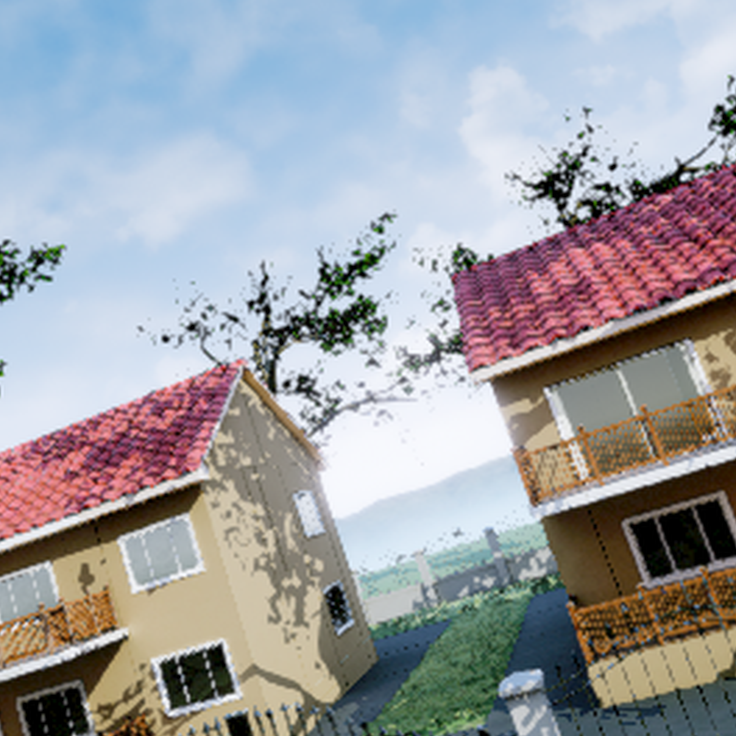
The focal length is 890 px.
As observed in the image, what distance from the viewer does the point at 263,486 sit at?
24982mm

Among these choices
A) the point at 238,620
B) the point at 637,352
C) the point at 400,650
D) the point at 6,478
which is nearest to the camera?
the point at 637,352

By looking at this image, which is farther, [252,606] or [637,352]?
[252,606]

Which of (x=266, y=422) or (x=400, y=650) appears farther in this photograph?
(x=400, y=650)

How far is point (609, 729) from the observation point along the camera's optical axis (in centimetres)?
1534

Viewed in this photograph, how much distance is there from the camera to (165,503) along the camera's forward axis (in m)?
21.1

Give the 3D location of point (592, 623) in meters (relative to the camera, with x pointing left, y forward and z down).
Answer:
(-4.45, 18.74, 5.26)

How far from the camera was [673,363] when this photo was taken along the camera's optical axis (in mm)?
26701

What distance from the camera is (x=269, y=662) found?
21079 millimetres

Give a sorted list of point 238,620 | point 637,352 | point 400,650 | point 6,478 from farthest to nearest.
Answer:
point 400,650 → point 6,478 → point 238,620 → point 637,352

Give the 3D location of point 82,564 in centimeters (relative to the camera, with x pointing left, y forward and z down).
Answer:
(718, 2142, 494)

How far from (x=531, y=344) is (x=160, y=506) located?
945 cm

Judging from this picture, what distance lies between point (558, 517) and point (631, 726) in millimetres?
4811

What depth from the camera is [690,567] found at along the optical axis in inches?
727

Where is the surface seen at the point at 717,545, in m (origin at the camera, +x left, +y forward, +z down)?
(-6.74, 18.38, 3.54)

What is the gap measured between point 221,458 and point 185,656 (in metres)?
4.98

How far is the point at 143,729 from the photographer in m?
20.5

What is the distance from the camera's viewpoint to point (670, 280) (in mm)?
19087

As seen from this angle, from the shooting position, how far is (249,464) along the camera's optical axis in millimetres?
24545

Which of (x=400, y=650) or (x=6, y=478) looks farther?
(x=400, y=650)

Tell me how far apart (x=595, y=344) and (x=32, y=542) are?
47.0ft

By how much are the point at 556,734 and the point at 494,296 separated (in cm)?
1414

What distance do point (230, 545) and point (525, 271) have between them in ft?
32.5
